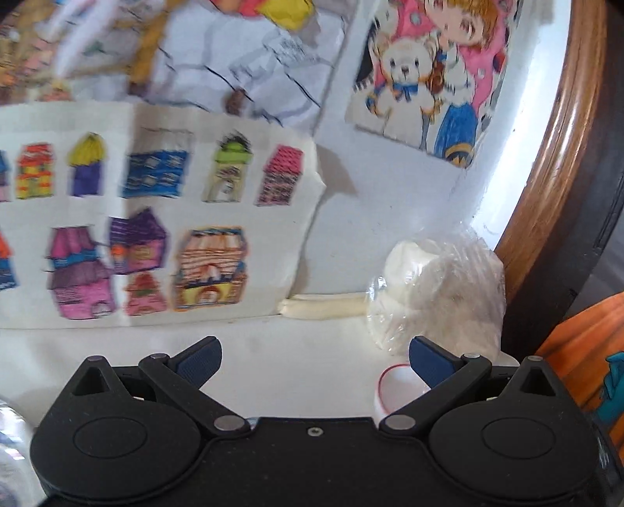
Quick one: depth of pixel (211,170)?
Approximately 233 mm.
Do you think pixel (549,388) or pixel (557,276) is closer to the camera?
I'd say pixel (549,388).
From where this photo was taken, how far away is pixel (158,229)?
It's 239 mm away.
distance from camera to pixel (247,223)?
282 mm or so.
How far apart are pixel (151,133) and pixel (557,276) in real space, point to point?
758 mm or so.
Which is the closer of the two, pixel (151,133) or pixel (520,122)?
Should be pixel (151,133).
